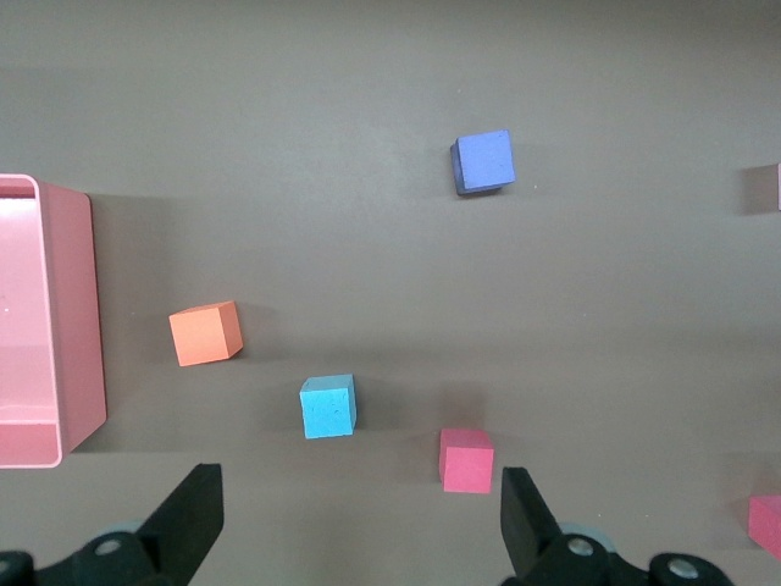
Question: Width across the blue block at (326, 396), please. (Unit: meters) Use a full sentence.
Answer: The real width of the blue block at (326, 396) is roughly 0.062 meters.

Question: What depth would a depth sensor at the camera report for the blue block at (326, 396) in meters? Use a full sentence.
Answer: Measured from the camera, the blue block at (326, 396) is 0.563 meters away.

